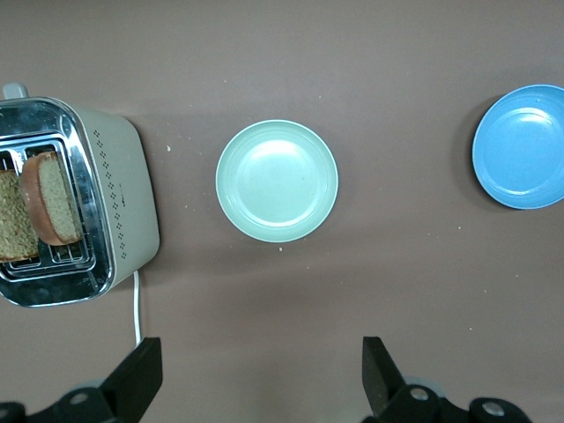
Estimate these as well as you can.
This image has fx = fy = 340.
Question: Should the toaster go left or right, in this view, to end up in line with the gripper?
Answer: right

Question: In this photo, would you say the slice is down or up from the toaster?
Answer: down

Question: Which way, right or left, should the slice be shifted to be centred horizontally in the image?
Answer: right

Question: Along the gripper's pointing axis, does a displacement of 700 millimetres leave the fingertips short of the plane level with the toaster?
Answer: no

